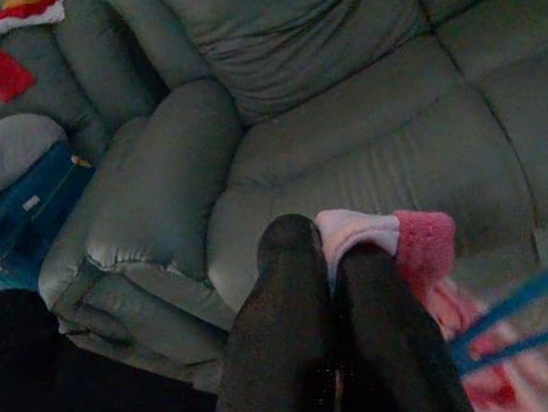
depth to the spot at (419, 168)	58.8 centimetres
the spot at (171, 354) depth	104.1 centimetres
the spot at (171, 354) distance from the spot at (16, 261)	41.8 centimetres
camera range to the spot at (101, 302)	89.2 centimetres
